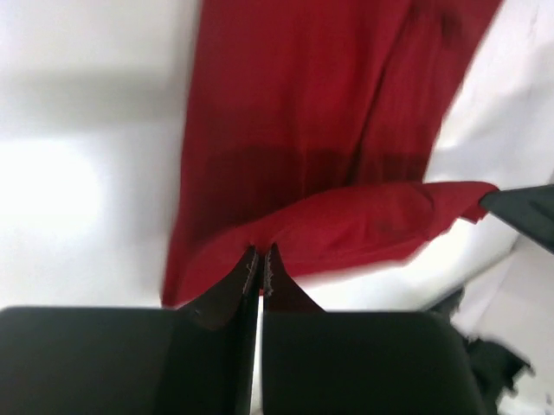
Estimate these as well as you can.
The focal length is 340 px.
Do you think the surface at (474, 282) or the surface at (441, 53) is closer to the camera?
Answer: surface at (441, 53)
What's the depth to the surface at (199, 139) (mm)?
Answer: 183
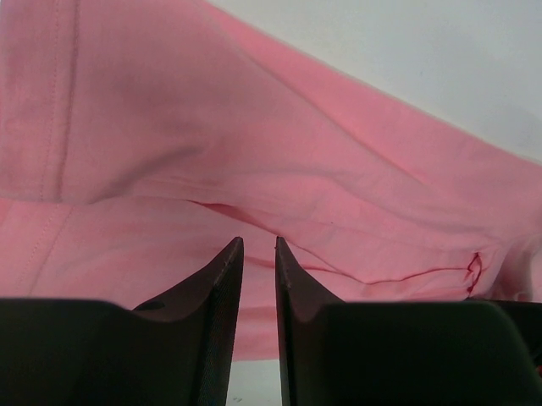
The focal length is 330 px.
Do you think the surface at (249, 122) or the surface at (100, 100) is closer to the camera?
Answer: surface at (100, 100)
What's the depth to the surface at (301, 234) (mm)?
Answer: 224
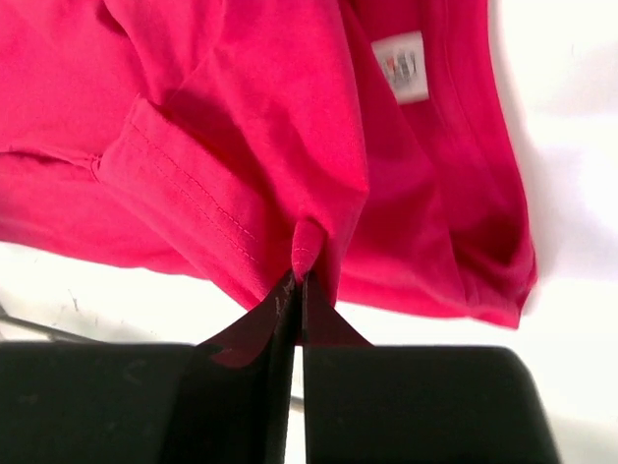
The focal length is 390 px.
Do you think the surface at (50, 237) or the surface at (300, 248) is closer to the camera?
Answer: surface at (300, 248)
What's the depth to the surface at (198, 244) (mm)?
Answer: 185
